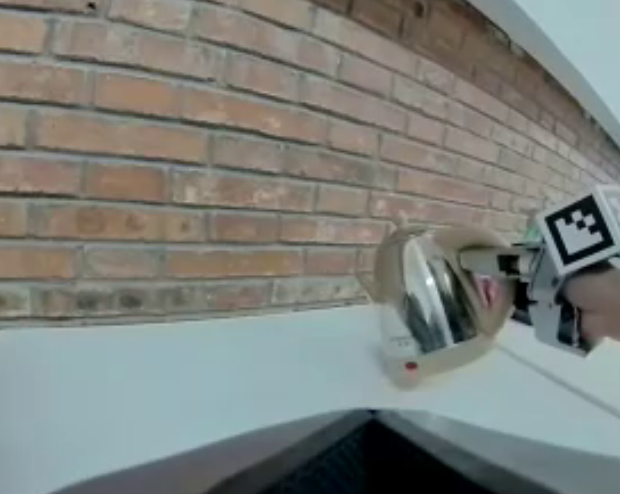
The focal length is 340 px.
Q1. What is the depth value of the point at column 541, row 292?
A1. 11.4 inches.

Q2. From this vantage point, how far off is the point at column 222, row 353?
A2. 19.3 inches.

Q3. Please tell me the depth of the point at column 573, row 51 as seen from the camera.
A3. 26.2 inches.

Q4. Depth to the point at column 539, row 192, please.
A4. 39.6 inches.

Q5. Compare the depth of the point at column 443, row 256 and the point at column 500, row 335; which is closer to the camera?
A5. The point at column 443, row 256.

Q6. Find the real distance, not the image one, between the point at column 112, row 385 and the point at column 443, row 256.
A6. 17.3 inches.

